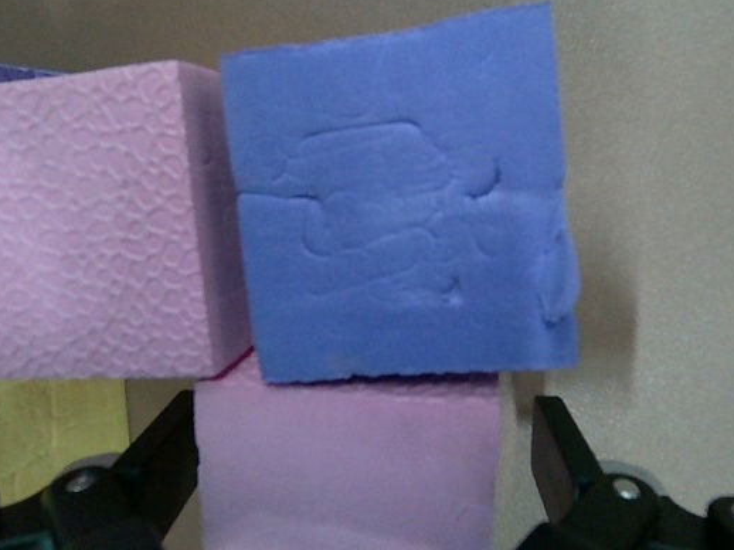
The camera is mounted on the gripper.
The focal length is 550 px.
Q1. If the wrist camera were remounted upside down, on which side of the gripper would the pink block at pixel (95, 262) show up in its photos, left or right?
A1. right

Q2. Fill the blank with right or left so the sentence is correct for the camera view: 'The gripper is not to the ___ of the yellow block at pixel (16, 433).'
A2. left

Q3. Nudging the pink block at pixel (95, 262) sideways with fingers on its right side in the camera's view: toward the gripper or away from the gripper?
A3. away from the gripper

